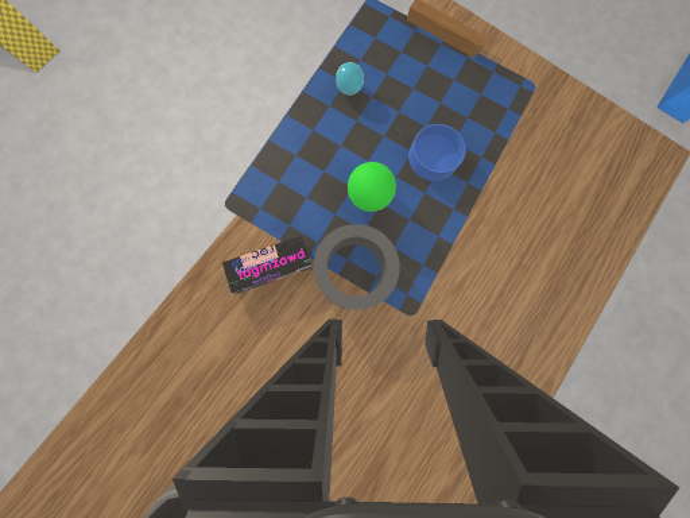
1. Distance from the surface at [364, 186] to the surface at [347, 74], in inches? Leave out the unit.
7
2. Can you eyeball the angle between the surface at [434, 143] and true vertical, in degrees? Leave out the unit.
90
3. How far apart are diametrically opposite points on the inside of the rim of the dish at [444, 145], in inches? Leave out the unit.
3
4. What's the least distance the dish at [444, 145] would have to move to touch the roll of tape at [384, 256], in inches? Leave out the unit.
5
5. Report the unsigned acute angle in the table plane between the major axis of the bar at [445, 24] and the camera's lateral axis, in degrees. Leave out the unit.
33
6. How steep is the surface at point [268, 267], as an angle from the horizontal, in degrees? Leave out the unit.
0
